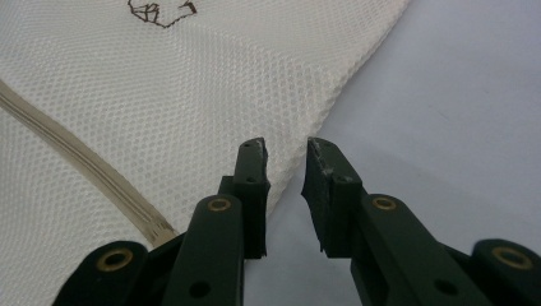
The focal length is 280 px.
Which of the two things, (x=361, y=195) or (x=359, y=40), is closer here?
(x=361, y=195)

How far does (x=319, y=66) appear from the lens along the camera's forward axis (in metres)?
0.135

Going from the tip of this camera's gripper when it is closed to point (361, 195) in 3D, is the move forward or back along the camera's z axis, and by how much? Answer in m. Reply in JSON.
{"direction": "back", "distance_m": 0.038}

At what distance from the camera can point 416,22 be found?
156mm

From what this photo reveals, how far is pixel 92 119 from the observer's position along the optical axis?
164 mm

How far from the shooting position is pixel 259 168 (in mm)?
83

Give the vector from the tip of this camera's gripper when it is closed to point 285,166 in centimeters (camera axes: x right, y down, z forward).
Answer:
(-0.2, -0.1, 0.5)

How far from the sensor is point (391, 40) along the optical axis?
0.155m

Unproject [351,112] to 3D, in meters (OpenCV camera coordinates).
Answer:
(0.042, -0.020, 0.142)

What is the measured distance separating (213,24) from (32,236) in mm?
156

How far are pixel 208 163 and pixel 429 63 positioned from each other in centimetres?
12.5

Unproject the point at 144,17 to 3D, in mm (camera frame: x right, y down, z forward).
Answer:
(-90, -97, 198)

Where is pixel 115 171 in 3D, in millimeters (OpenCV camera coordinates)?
(-79, 10, 141)

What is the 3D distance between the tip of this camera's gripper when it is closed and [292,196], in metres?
0.016

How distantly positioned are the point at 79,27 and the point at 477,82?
0.846 feet

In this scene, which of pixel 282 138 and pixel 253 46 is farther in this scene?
pixel 253 46

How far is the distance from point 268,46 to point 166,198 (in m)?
0.099

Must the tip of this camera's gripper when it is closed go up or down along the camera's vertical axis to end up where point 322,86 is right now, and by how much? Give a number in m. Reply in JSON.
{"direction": "up", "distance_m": 0.038}

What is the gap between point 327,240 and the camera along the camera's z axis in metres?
0.076

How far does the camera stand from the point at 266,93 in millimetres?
140

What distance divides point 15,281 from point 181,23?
0.553 ft

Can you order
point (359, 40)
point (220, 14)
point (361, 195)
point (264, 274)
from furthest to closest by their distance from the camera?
1. point (220, 14)
2. point (359, 40)
3. point (264, 274)
4. point (361, 195)

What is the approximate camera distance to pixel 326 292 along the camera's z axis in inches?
4.49

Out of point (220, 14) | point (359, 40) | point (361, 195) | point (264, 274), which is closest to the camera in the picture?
point (361, 195)

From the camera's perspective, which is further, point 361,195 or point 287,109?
point 287,109

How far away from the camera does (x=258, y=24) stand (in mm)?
176

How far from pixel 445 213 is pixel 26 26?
0.957 feet
